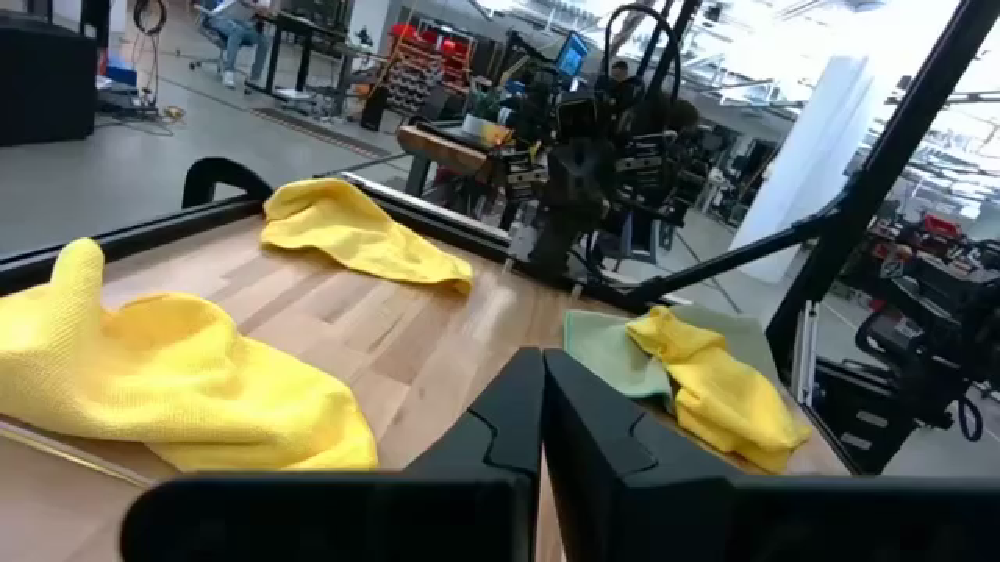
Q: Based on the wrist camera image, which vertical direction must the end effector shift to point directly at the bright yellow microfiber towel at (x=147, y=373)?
Down.
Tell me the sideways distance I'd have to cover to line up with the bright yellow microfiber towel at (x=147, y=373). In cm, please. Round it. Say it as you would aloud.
Left: twenty-three centimetres.
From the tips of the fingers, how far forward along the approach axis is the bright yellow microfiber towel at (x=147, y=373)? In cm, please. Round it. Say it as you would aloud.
Seventeen centimetres.
